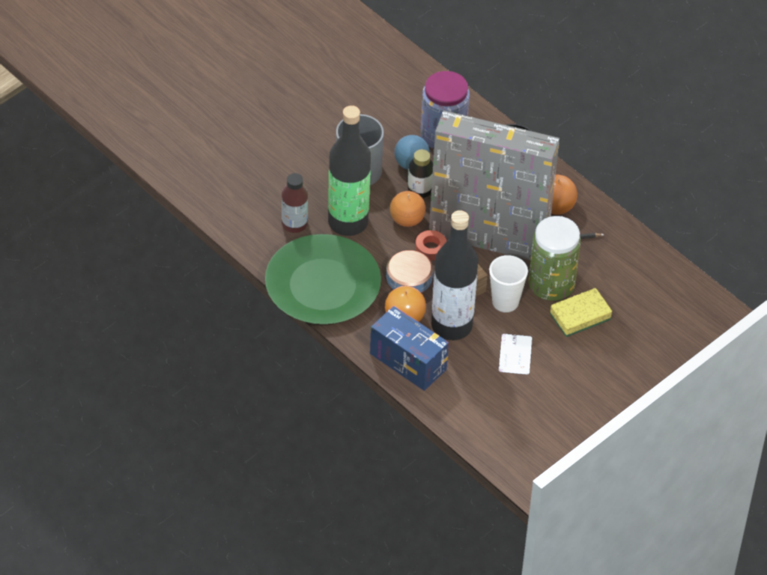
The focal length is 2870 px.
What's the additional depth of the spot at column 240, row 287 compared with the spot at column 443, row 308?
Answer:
Just about 1.19 metres.
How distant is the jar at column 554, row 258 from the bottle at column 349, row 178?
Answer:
It's about 0.40 metres.
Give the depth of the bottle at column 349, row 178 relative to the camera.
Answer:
Approximately 5.23 metres.
